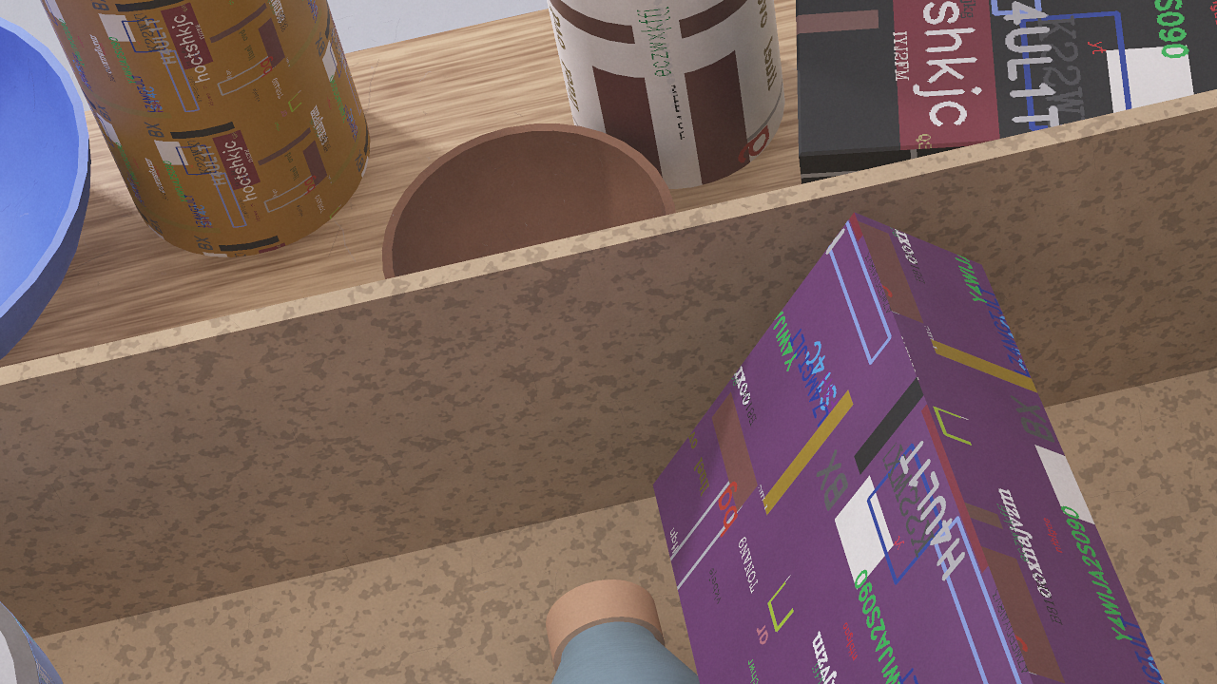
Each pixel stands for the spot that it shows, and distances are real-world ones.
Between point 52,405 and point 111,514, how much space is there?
53 millimetres

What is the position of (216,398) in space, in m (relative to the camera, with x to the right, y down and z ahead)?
(-0.100, 0.014, 0.627)

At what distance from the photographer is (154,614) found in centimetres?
70.0

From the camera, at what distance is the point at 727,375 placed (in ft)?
2.165

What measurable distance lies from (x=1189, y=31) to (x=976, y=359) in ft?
0.491

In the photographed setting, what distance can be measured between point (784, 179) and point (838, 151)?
12.0cm

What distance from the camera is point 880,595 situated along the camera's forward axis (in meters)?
0.517

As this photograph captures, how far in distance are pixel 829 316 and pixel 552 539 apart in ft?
0.504

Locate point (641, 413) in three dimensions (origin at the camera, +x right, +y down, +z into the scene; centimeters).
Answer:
(0.9, 1.9, 66.7)

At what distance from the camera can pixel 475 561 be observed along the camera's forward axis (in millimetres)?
696

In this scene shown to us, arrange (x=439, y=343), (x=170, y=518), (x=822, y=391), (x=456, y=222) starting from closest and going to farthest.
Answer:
1. (x=822, y=391)
2. (x=439, y=343)
3. (x=170, y=518)
4. (x=456, y=222)

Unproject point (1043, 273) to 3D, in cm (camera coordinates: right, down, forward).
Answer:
(11.5, -1.8, 64.9)

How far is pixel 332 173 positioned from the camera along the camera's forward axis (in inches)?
29.98

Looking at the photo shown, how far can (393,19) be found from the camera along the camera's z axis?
177.4cm

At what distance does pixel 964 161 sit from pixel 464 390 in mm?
143

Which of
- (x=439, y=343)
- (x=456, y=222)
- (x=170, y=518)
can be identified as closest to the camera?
(x=439, y=343)

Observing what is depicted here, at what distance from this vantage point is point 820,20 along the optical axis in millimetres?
673

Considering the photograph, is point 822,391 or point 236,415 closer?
point 822,391

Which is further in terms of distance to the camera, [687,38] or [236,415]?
[687,38]

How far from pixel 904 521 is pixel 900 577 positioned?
0.50 inches

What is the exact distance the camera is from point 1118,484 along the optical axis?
2.241 ft

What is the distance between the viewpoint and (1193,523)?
673mm
